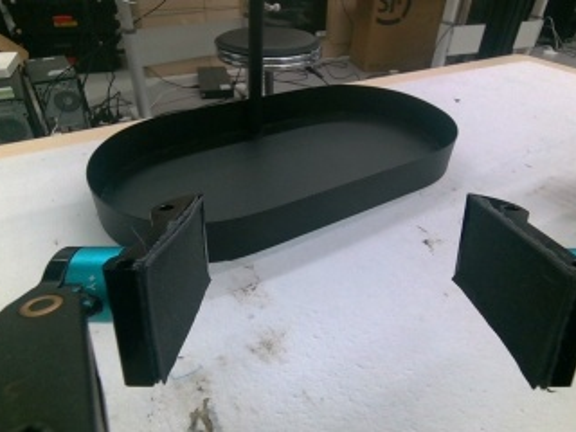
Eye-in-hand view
Operator: How far does point (141, 339) lie from the point of view of this shot? Roughly is fine. Don't use digits.
Robot: seven centimetres
Operator: How far does point (67, 44) lie from the point of view of this shot? Roughly is fine. Don't use digits.
Robot: two hundred twenty-six centimetres
Operator: How far does point (321, 144) lie from the point of view of this shot? Roughly is fine. Don't use digits.
Robot: thirty-five centimetres
Operator: How far does point (251, 27) lie from the point of view of this shot? Roughly is fine. Don't use digits.
Robot: thirty centimetres
Operator: How far does point (53, 35) lie from the point of view of this shot? Roughly is fine. Don't use digits.
Robot: two hundred twenty-one centimetres
Operator: How far does point (521, 305) lie from the point of view of this shot? Roughly is fine. Don't use digits.
Robot: eight centimetres
